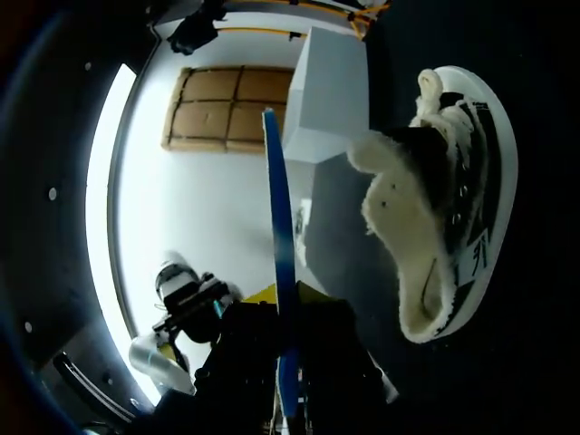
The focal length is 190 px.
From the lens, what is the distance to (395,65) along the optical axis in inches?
8.63

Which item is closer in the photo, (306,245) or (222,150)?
(306,245)

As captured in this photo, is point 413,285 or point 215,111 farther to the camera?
point 215,111

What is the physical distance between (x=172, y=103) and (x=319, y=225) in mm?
1564

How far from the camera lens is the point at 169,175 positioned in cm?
137.2

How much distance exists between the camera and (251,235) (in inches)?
60.44

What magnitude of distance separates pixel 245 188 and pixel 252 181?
0.076 m

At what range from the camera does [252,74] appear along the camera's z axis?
127.9cm

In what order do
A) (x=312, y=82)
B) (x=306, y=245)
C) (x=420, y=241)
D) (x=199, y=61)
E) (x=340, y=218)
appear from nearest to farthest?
(x=420, y=241) < (x=312, y=82) < (x=340, y=218) < (x=306, y=245) < (x=199, y=61)

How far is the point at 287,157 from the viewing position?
2.107ft

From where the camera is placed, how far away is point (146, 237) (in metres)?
1.379

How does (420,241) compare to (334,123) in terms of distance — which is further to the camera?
(334,123)

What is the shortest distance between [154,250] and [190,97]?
1.378m

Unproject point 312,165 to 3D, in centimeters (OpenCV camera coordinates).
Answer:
(17.8, -40.3, 151.7)

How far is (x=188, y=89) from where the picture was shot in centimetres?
121.1

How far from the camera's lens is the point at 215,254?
4.940 ft

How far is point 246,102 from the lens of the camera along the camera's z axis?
51.28 inches

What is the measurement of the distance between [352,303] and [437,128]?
333 mm

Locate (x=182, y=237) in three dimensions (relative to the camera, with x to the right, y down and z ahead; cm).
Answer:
(-91.4, 19.3, 144.8)

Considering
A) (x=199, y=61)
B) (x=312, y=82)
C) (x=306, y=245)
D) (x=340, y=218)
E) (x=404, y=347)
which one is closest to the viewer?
(x=404, y=347)

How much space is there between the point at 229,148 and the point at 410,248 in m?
1.453

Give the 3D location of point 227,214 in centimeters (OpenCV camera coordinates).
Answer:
(-50.6, -0.7, 148.7)

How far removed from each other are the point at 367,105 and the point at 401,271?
13.11 inches
